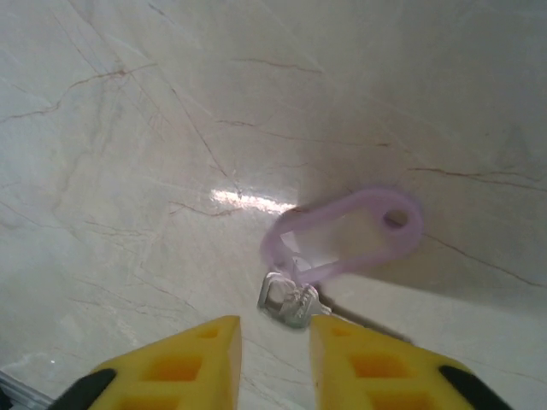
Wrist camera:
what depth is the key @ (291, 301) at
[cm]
Maybe 11.9cm.
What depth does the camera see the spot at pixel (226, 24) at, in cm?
That's 8.2cm.
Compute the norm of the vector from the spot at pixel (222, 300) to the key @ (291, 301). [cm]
They're about 3.1cm apart.
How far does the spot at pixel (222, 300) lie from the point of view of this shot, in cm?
13.5cm from the camera.
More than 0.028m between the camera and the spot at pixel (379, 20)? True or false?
True
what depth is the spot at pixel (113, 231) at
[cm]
Approximately 14.2cm.
